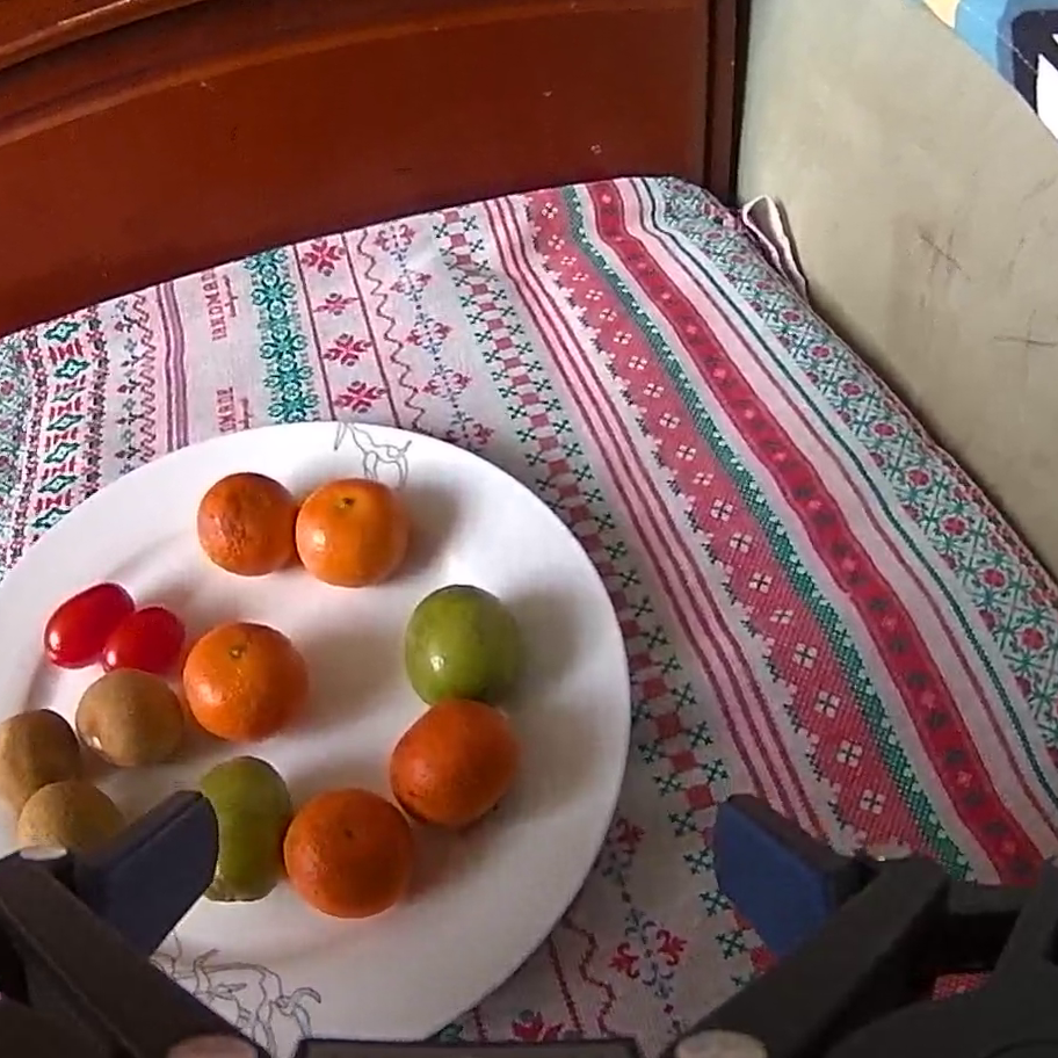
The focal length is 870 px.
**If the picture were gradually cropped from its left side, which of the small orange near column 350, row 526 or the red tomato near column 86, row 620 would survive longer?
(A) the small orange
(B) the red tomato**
(A) the small orange

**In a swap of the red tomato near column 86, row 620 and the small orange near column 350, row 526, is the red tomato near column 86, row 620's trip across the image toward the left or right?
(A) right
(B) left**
(A) right

